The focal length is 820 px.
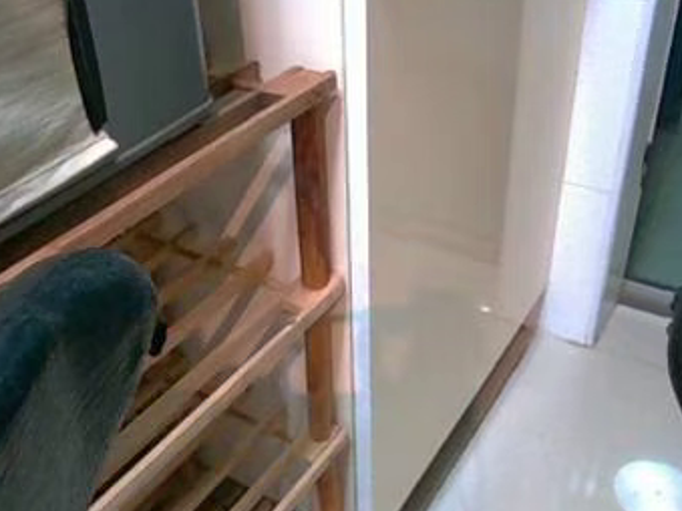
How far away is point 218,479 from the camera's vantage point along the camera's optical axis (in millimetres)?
750

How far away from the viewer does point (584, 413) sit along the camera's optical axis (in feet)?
3.675

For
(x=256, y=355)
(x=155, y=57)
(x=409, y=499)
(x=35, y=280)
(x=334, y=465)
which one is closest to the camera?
(x=35, y=280)

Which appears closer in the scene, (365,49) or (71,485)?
(71,485)

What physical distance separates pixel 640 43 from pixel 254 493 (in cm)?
68.7

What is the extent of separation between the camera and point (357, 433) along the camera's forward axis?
2.577 ft

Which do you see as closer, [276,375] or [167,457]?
[167,457]

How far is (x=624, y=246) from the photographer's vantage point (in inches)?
48.47

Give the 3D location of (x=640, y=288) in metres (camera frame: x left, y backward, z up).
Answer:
(-0.478, -1.310, -0.053)

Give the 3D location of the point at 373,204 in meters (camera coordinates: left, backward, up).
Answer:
(-0.025, -0.642, 0.040)

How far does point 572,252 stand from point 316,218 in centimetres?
62.9

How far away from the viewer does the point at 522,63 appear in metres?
0.848

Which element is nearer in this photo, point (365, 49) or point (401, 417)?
point (365, 49)

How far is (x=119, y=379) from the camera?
9.6cm

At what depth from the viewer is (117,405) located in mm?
97

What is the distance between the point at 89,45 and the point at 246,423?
46.3 cm

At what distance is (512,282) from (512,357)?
203mm

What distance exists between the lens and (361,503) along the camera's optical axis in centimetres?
84.2

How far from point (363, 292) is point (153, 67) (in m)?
0.302

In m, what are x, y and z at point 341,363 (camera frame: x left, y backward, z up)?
(0.001, -0.737, -0.096)

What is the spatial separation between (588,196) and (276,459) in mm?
584

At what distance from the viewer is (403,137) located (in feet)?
2.136

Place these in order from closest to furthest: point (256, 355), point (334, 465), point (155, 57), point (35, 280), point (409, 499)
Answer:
1. point (35, 280)
2. point (155, 57)
3. point (256, 355)
4. point (334, 465)
5. point (409, 499)
